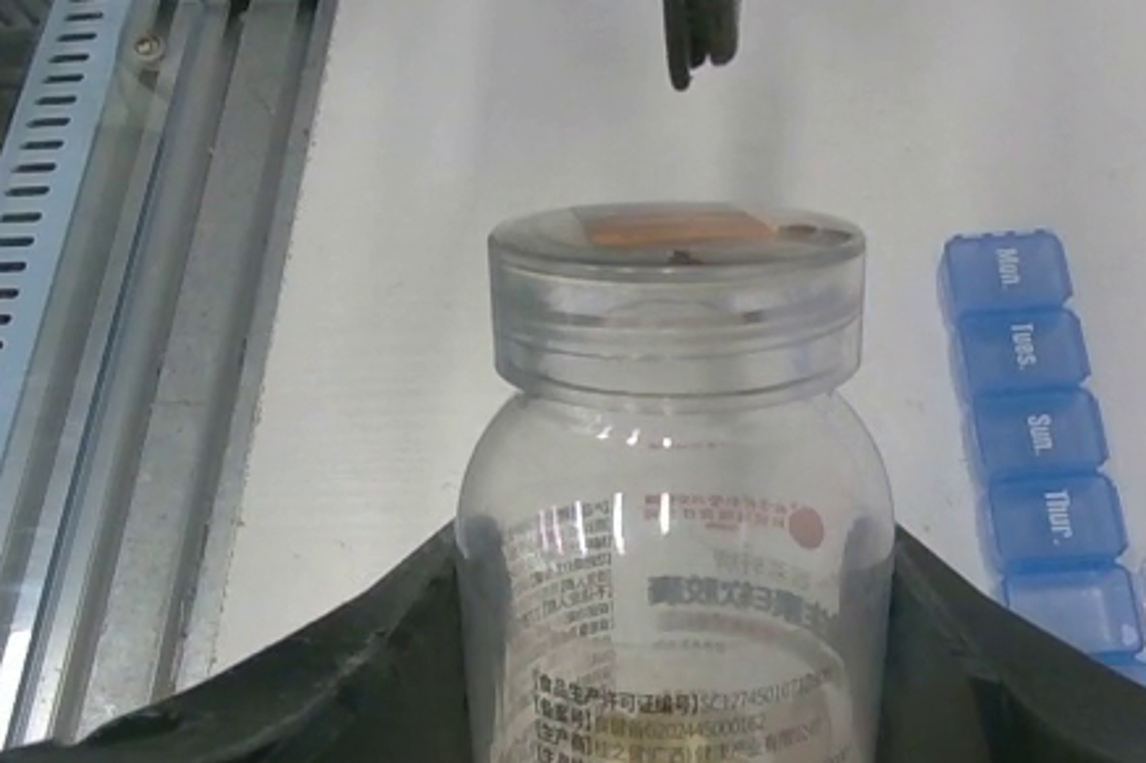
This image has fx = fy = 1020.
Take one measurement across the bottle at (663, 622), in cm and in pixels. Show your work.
Real span ~ 4.7 cm
Endpoints: (465, 622), (887, 622)
Span in the image = 887 - 465 = 422 px
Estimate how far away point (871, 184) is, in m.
0.379
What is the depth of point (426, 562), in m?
0.122
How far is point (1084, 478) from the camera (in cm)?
31.0
